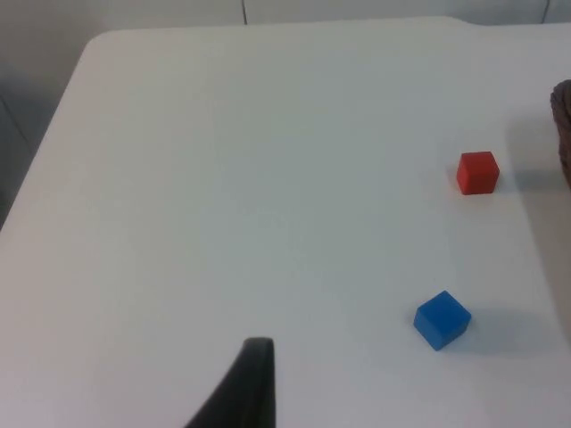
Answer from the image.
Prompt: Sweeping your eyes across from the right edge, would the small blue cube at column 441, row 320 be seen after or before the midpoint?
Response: before

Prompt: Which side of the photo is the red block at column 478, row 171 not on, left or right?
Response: left

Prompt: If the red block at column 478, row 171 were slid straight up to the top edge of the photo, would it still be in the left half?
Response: no

